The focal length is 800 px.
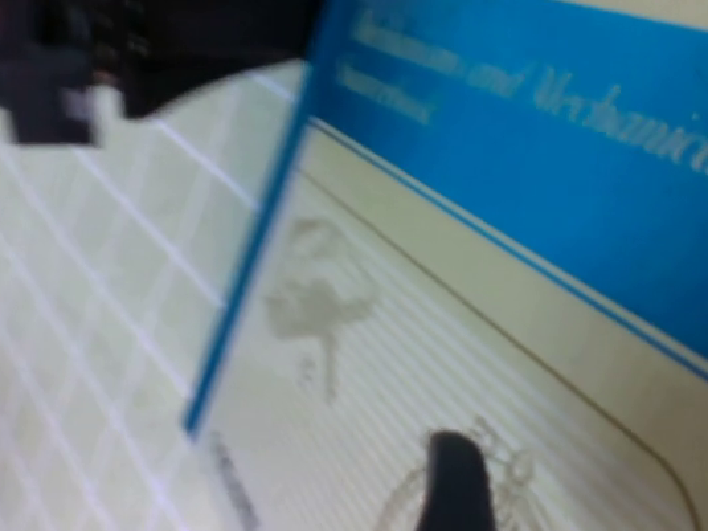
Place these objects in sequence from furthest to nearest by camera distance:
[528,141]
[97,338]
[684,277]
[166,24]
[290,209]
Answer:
[97,338]
[290,209]
[166,24]
[528,141]
[684,277]

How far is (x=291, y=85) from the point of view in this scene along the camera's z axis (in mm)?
286

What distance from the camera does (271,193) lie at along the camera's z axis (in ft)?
0.861

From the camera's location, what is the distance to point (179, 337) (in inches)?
12.60

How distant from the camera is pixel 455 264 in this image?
0.197m

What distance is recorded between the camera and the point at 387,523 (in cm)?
21.7

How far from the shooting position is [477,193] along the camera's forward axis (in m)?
0.192

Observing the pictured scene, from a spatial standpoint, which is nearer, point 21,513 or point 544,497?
point 544,497

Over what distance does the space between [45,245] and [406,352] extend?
276 mm

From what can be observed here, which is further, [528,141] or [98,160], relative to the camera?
[98,160]

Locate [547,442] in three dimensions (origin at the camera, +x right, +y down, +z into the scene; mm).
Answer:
(42, 38, 176)

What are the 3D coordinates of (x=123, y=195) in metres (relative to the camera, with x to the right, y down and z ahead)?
(-0.105, -0.032, 0.366)

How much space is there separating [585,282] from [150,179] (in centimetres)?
23.1

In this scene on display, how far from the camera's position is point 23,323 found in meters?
0.431

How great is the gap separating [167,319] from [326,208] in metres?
0.119

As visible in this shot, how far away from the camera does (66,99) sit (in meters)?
0.172

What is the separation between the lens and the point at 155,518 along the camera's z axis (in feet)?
1.043

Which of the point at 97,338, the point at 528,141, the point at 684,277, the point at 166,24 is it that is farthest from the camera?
the point at 97,338

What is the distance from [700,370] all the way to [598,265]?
0.028m

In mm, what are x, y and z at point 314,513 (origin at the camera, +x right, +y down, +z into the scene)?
(-12, 75, 243)

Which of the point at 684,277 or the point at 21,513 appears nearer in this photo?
the point at 684,277

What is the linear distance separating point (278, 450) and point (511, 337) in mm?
106

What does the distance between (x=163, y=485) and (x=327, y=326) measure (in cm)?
12.4
